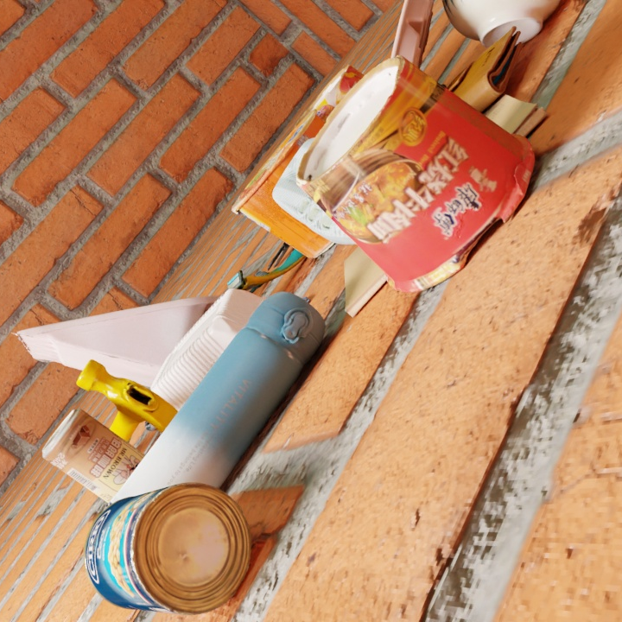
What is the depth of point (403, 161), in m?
0.493
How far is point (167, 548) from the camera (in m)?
0.461
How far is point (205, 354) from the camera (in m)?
0.881
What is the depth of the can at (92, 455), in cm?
77.9
